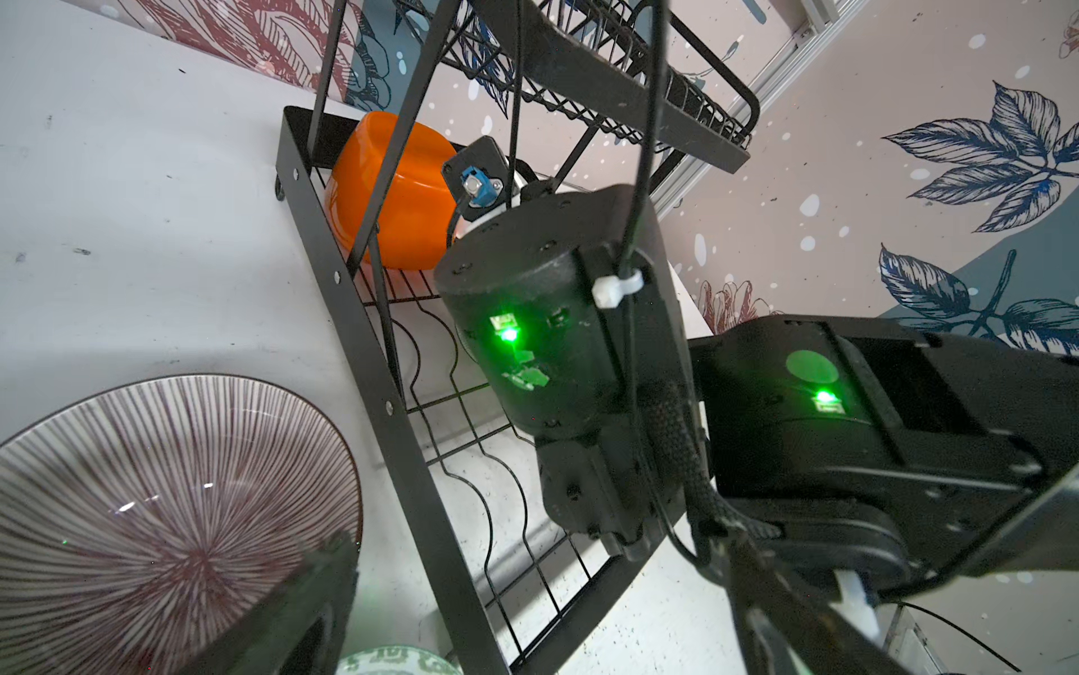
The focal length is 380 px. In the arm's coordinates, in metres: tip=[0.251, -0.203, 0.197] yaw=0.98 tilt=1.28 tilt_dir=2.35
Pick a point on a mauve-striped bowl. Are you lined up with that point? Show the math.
Mauve-striped bowl: pixel (164, 515)
Spot straight below the gripper: (349, 640)
Offset right in the picture ~ -0.096 m
Offset up in the picture ~ 0.031 m
Picture right, in the arm's axes = (cos(yaw), sin(yaw)) = (cos(0.98), sin(0.98)) = (0.557, 0.830)
Picture up, in the arm's axes = (-sin(yaw), cos(yaw)) = (-0.830, 0.557)
Move = offset right * picture right + offset up * picture up = -0.096 * (0.557, 0.830) + 0.031 * (-0.830, 0.557) = (-0.079, -0.062) m
Target = tip + move = (0.251, -0.203) + (-0.079, -0.062) = (0.172, -0.265) m
Length of the move = sqrt((-0.079)**2 + (-0.062)**2) = 0.100 m
Lined up (within 0.02 m)? 0.100 >= 0.02, so no
